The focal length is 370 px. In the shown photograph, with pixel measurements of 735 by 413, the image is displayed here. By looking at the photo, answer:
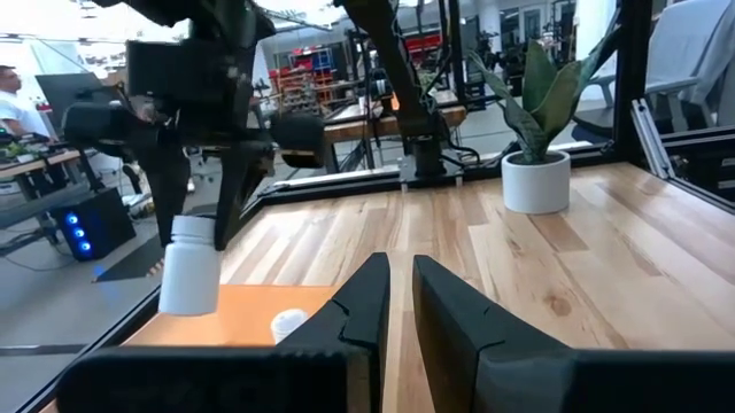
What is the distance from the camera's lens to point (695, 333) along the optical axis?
30.3 centimetres

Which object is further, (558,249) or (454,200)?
(454,200)

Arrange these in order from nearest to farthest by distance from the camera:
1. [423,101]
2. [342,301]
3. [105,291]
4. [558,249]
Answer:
[342,301]
[558,249]
[423,101]
[105,291]

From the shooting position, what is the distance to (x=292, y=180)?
3.099ft

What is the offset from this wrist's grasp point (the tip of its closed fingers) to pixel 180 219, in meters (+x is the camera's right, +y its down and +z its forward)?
(-0.155, -0.011, 0.173)

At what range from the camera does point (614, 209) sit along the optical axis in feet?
1.741

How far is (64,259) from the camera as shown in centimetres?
341.4

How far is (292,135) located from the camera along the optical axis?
285 mm

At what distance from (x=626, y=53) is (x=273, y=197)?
29.49 inches

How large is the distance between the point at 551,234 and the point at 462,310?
0.485 meters

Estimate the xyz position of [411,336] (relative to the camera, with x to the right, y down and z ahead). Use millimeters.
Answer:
(41, 126, 367)

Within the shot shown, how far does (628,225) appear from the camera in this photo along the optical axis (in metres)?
0.482

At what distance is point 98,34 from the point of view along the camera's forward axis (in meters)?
3.994

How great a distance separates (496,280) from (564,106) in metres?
0.259

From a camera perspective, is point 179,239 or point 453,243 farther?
point 453,243

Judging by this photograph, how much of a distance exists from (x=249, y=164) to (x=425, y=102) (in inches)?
18.70

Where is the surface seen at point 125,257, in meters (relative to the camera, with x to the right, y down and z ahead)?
(-2.103, 0.411, 3.170)

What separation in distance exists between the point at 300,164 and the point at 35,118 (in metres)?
4.390

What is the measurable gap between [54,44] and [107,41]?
0.462 metres

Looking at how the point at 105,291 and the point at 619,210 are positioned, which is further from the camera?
the point at 105,291

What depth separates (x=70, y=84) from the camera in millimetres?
3549

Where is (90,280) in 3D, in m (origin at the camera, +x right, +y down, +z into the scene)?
(-2.184, 0.552, 2.868)

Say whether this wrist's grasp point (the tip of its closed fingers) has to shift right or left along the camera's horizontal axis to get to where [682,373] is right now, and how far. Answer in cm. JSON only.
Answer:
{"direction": "right", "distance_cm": 1.9}

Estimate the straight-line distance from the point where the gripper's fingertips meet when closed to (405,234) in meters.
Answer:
0.483

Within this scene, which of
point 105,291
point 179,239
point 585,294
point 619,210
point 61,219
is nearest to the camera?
point 179,239

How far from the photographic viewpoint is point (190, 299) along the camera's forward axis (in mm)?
279

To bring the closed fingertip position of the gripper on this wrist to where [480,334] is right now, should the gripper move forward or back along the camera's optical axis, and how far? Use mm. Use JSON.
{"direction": "back", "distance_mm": 47}
